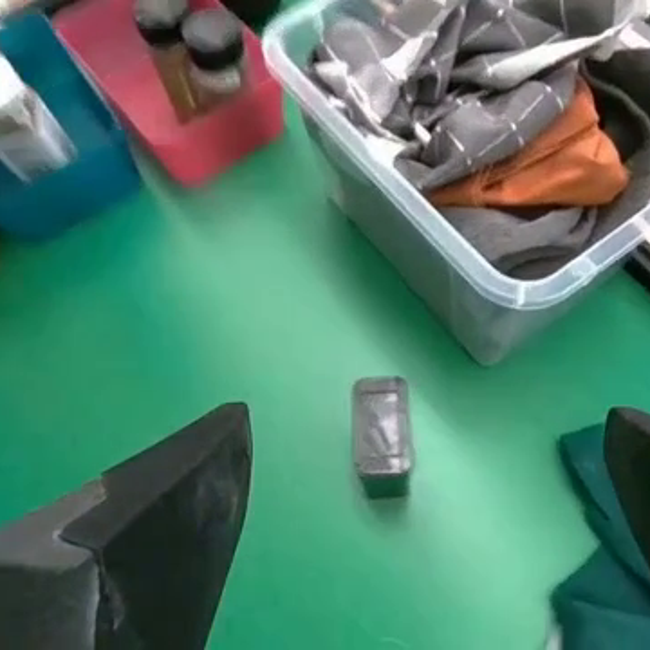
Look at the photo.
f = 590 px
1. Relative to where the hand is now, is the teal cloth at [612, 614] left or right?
Right, I think.
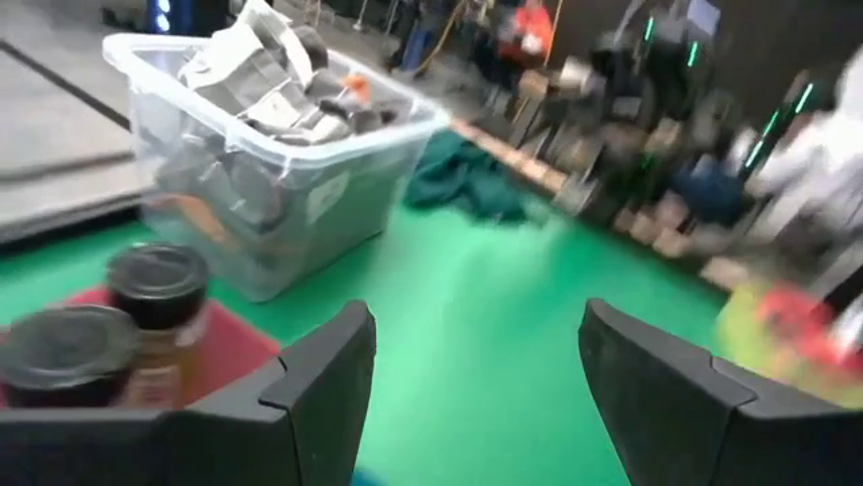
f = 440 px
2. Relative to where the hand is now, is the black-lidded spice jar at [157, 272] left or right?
Left, I think.
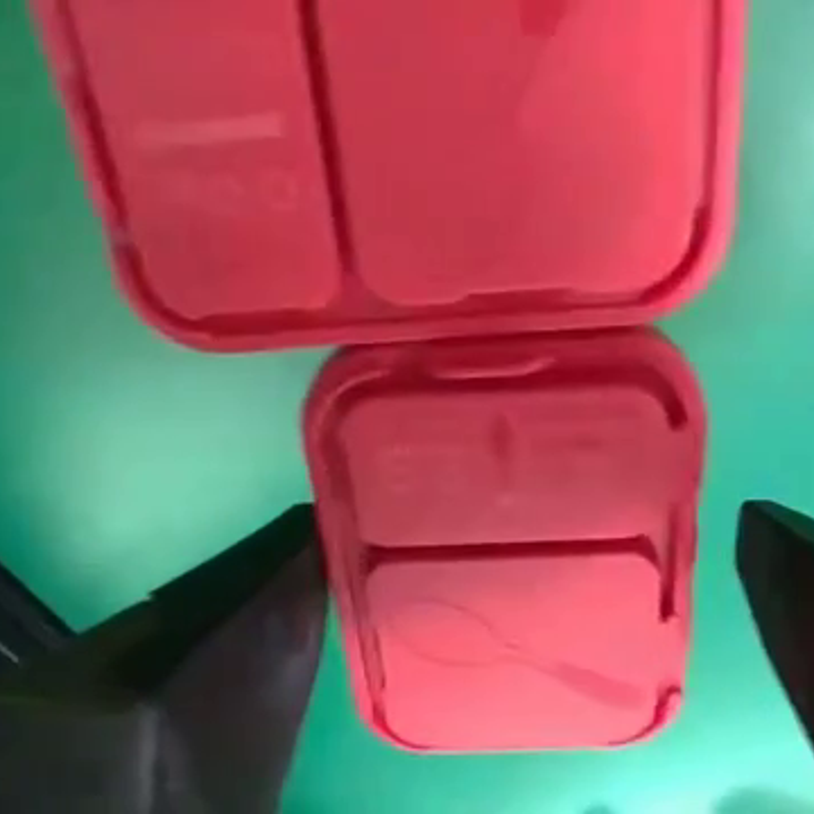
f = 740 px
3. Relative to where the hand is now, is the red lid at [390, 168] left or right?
Left, I think.
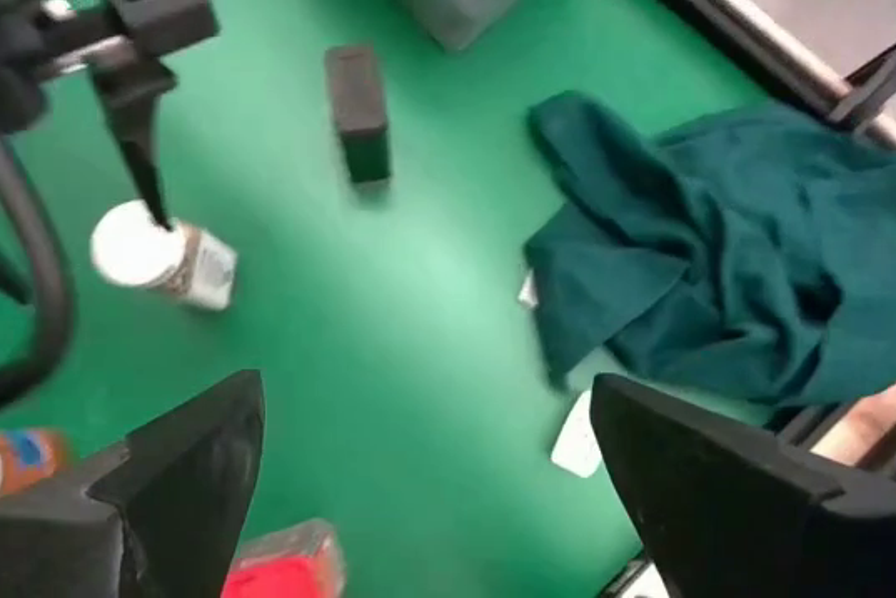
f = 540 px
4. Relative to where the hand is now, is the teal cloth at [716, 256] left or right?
Right, I think.
